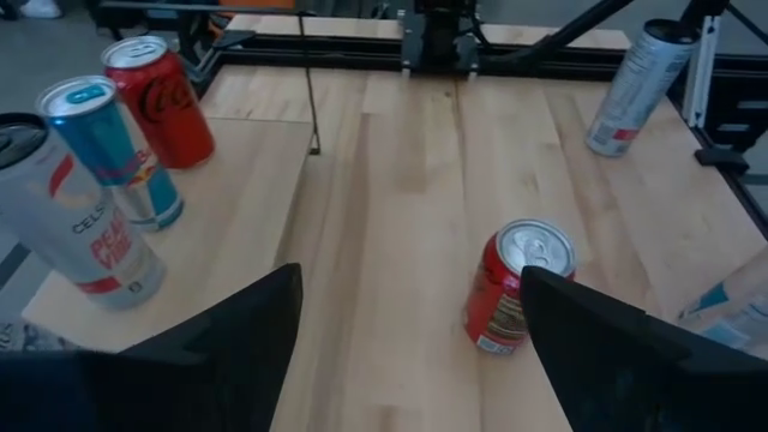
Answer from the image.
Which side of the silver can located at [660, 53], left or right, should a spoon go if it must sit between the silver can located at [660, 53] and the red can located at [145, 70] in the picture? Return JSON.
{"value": "left"}
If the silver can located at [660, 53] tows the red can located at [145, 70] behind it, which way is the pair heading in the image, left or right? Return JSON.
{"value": "right"}
